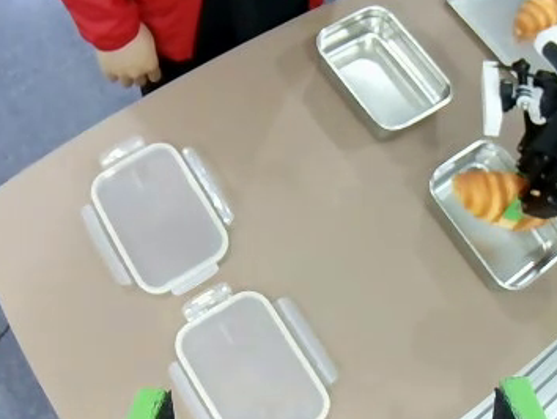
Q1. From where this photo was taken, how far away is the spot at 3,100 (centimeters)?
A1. 177.2cm

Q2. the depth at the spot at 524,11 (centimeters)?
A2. 81.9cm

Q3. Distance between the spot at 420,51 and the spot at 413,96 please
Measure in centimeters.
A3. 6.8cm

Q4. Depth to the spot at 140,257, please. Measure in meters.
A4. 0.708m

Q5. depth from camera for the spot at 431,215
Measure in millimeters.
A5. 735mm

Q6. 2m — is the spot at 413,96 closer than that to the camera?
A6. yes

